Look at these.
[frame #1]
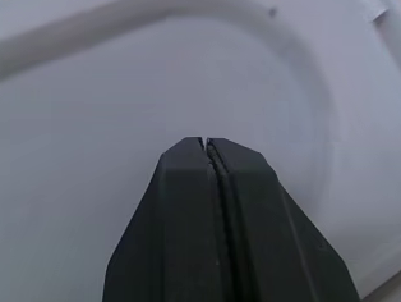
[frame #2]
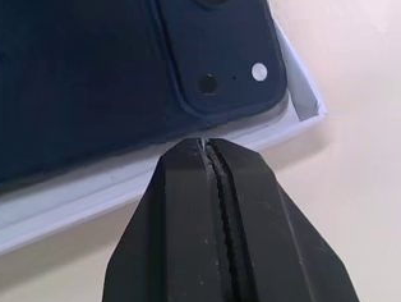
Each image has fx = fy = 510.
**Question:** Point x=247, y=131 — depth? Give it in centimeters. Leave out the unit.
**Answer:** 18.0

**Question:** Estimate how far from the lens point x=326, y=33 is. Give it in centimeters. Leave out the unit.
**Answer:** 21.5

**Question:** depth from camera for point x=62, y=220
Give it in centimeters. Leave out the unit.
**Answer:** 14.9

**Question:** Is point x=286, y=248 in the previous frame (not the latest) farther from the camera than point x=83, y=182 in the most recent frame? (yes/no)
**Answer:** no

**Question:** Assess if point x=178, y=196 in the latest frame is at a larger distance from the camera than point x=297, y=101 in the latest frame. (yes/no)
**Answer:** no

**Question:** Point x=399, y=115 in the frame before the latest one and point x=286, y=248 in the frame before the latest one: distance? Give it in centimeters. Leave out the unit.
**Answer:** 6.9

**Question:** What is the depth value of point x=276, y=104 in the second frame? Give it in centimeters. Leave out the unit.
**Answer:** 18.2

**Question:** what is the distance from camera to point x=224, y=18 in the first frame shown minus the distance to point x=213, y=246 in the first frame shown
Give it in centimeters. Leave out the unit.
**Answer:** 4.8

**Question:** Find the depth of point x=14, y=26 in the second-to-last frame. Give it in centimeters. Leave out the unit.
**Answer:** 9.3

